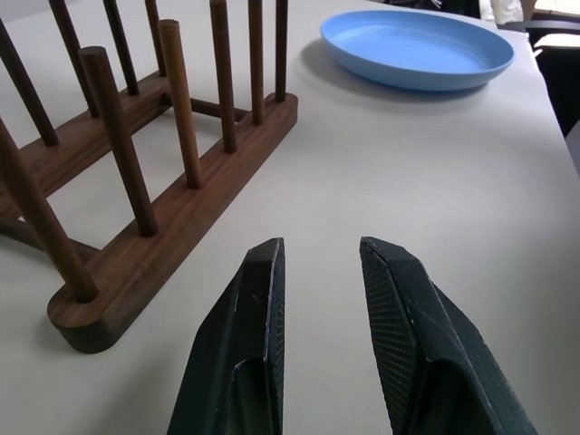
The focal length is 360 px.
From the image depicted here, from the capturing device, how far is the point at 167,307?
15.8 cm

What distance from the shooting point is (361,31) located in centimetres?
42.5

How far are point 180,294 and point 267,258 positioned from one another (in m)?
0.10

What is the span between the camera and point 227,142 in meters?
0.21

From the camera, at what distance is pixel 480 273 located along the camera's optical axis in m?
0.18

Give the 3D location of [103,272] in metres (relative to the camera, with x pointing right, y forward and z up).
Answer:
(-0.076, 0.144, -0.022)

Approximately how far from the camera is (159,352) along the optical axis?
14.2 cm

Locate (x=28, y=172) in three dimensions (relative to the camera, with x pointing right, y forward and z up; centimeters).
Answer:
(-7.6, 10.2, 1.3)

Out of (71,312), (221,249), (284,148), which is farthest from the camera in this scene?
(284,148)

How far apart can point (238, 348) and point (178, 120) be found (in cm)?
12.6

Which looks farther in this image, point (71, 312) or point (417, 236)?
point (417, 236)

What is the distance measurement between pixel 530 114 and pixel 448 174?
0.14 meters

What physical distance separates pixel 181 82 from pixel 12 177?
75 mm

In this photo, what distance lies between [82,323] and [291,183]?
13.7cm

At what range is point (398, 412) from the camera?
71 millimetres

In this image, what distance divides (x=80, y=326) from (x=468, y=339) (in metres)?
0.13

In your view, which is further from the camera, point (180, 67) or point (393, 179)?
point (393, 179)

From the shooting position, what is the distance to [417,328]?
6.3cm

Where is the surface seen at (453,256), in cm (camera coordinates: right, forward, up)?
(8.6, 18.7, -1.9)

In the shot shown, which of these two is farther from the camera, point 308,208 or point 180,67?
point 308,208

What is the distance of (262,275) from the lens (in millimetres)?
77

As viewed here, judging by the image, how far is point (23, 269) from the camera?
0.551 ft

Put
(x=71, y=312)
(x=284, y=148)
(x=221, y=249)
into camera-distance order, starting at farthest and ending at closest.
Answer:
1. (x=284, y=148)
2. (x=221, y=249)
3. (x=71, y=312)
